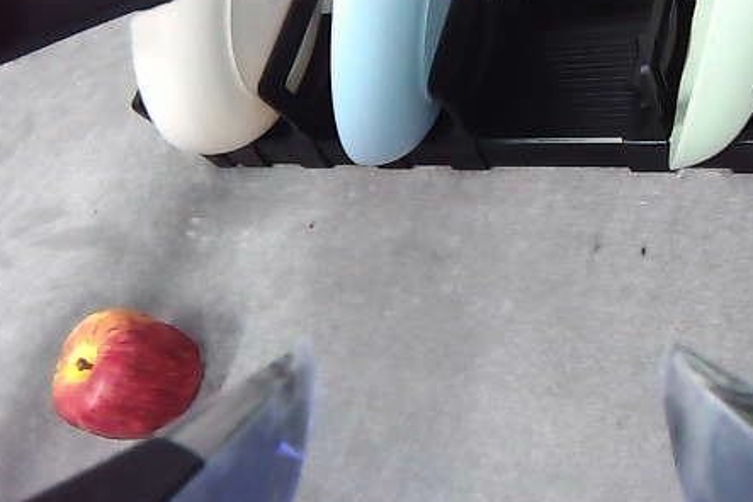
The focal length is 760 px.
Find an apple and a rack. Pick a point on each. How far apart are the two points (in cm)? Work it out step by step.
Apple: pixel (126, 371), depth ≈ 41.0 cm
Rack: pixel (580, 68), depth ≈ 43.0 cm
Offset in the image plane ≈ 29.5 cm
Depth offset = 43.0 - 41.0 = 2.0 cm
Distance = √(offset in the image plane² + depth offset²) = √(29.5² + 2.0²) = 29.6 cm
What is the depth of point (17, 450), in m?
0.504
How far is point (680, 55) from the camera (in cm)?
38.4
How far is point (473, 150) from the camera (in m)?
0.419
